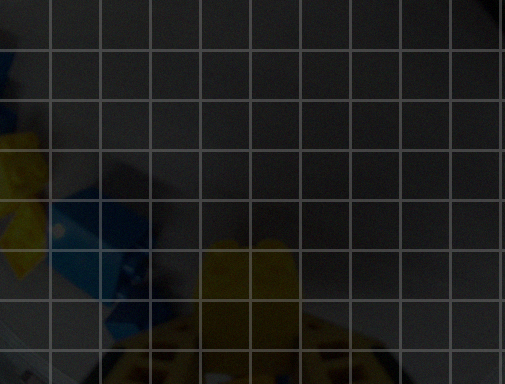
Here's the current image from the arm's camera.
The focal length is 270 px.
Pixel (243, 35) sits 9.0 cm from the camera.
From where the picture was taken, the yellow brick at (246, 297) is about 6.6 cm away.
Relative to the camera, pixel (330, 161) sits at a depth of 10.1 cm.
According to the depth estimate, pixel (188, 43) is 9.1 cm from the camera.
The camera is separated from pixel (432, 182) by 10.0 cm.
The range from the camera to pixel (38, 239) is 10.7 cm.
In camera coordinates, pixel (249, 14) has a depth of 8.7 cm.
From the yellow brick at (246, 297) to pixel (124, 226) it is 5.9 cm.
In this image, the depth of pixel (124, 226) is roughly 9.6 cm.
